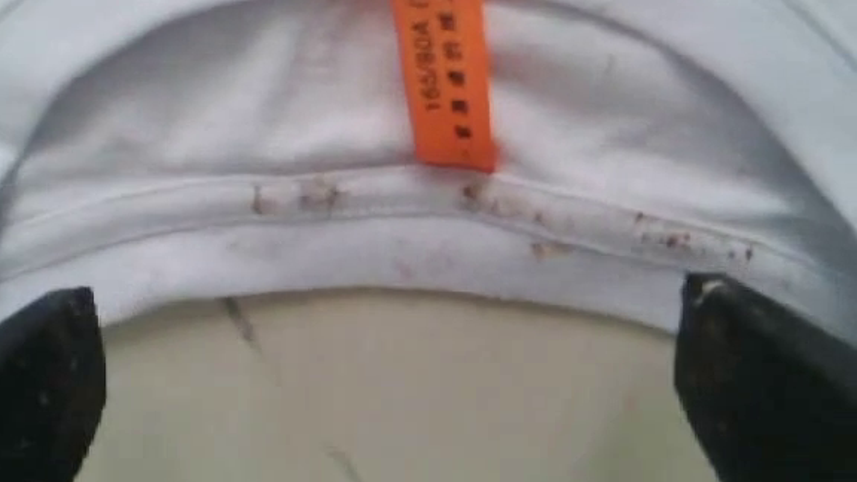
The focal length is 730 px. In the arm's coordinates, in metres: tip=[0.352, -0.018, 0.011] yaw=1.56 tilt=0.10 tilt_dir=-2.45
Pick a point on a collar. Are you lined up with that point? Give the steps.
Collar: pixel (351, 217)
Spot straight below the gripper: (394, 266)
Error right in the picture ≈ -0.008 m
Error up in the picture ≈ 0.010 m
Picture right, in the arm's axes = (cos(yaw), sin(yaw)) = (cos(1.56), sin(1.56)) = (0.011, 1.000)
Picture up, in the arm's axes = (-sin(yaw), cos(yaw)) = (-1.000, 0.011)
Move = error right × picture right + error up × picture up = -0.008 × (0.011, 1.000) + 0.010 × (-1.000, 0.011) = (-0.010, -0.008) m
Target = tip + move = (0.352, -0.018) + (-0.010, -0.008) = (0.342, -0.026) m
Distance to move = √((-0.010)² + (-0.008)²) = 0.013 m
Lined up (within 0.02 m)? 0.013 < 0.02, so yes
